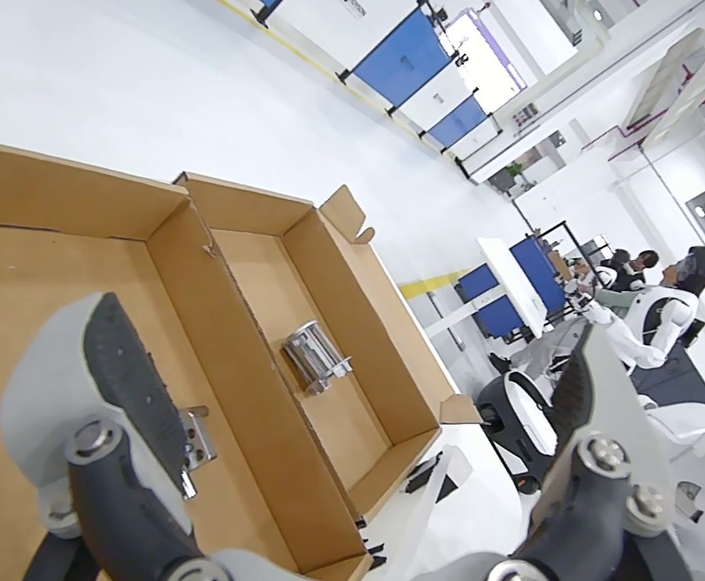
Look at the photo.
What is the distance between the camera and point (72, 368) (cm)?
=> 7.8 centimeters
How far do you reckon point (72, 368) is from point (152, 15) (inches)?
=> 100.3 inches
